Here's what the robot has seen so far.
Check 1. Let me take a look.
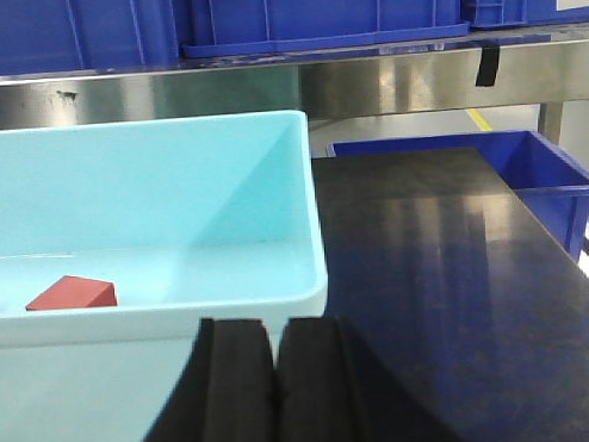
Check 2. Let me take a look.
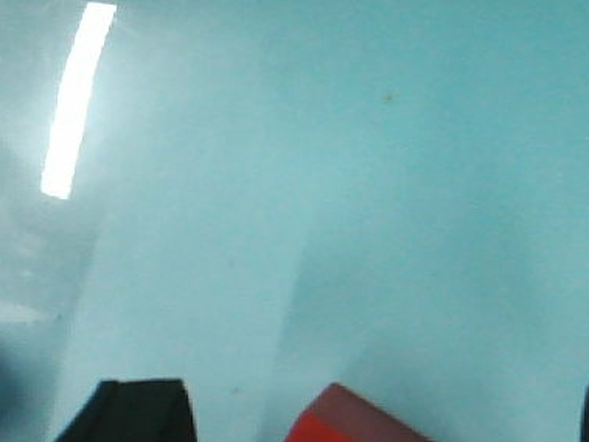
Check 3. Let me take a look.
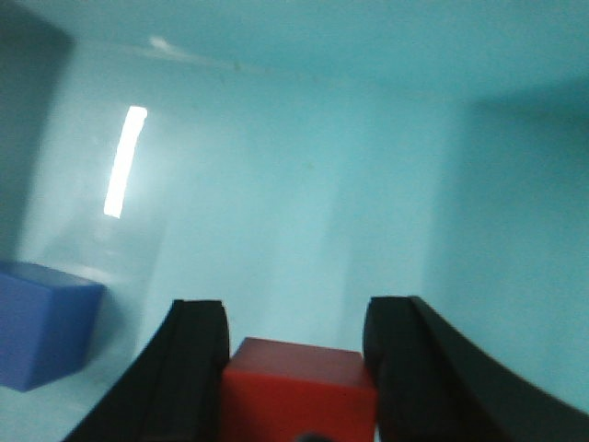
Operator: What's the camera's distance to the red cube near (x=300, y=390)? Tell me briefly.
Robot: About 8.6 cm.
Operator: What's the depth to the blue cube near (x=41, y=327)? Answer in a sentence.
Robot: I'd say 15.7 cm.
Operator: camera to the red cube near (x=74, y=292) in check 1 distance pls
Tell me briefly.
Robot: Somewhere near 33.9 cm.
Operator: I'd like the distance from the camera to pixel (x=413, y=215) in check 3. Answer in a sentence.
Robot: I'd say 18.9 cm.
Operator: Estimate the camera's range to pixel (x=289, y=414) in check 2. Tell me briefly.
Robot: Maybe 16.4 cm.
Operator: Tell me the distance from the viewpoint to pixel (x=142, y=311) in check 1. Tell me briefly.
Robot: Roughly 21.1 cm from the viewpoint.
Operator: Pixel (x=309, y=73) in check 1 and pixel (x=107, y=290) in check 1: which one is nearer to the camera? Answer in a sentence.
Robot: It's pixel (x=107, y=290) in check 1.
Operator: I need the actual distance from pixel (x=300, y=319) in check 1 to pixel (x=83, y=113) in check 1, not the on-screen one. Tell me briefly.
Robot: Around 52.8 cm, point to point.
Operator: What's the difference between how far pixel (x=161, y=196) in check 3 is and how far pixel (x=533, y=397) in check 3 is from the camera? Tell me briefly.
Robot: 12.7 cm more distance.
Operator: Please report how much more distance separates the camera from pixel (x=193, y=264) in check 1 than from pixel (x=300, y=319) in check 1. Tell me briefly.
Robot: by 31.2 cm
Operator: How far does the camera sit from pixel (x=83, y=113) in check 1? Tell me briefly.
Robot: Maybe 58.3 cm.
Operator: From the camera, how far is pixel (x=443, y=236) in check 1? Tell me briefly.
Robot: 45.4 cm from the camera.
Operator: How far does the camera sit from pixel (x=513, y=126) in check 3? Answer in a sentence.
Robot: It's roughly 18.9 cm from the lens.
